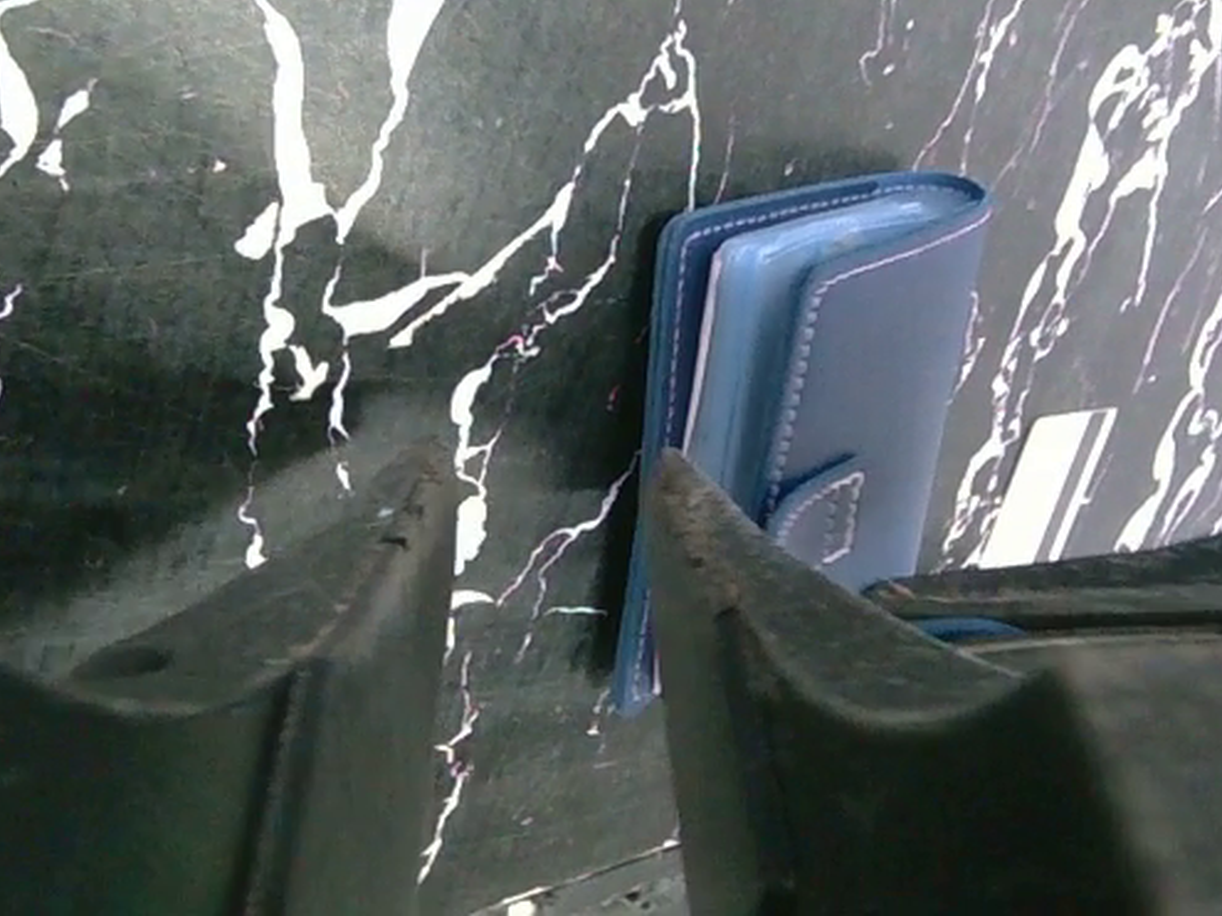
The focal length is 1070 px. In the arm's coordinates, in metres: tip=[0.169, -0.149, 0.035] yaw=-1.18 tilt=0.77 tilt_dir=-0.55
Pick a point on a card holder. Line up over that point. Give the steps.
Card holder: pixel (810, 317)
Where the gripper would land: (456, 397)
Gap right in the picture ~ 0.059 m
Gap up in the picture ~ 0.004 m
Picture right, in the arm's axes = (cos(yaw), sin(yaw)) = (cos(-1.18), sin(-1.18)) = (0.381, -0.925)
Picture up, in the arm's axes = (-sin(yaw), cos(yaw)) = (0.925, 0.381)
Move = gap right * picture right + gap up * picture up = 0.059 * (0.381, -0.925) + 0.004 * (0.925, 0.381) = (0.026, -0.053) m
Target = tip + move = (0.169, -0.149) + (0.026, -0.053) = (0.195, -0.202) m
Distance to move = sqrt(0.026**2 + (-0.053)**2) = 0.059 m
Lined up before moving (within 0.02 m)? 0.059 >= 0.02, so no
